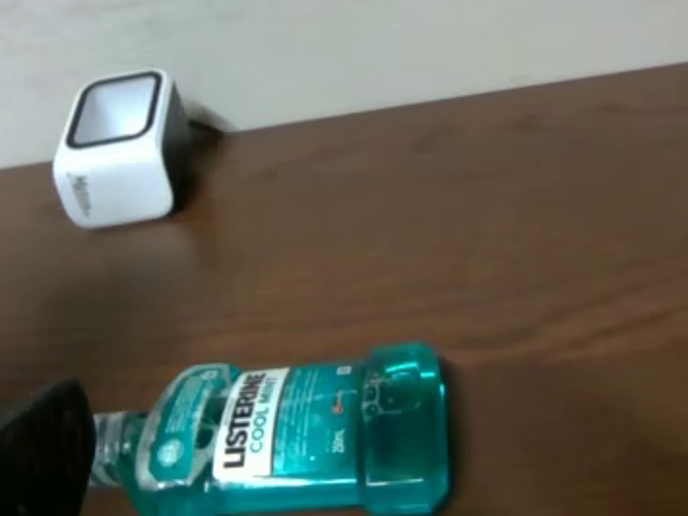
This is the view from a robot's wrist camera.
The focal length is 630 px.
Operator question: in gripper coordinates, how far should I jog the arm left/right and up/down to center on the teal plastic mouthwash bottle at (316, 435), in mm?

left 32, then down 119

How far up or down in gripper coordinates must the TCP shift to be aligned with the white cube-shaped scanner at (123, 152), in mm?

down 92

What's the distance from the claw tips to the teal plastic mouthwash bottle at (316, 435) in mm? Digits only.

170

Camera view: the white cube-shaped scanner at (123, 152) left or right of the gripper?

left

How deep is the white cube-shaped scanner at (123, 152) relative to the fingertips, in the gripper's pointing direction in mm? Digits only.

368

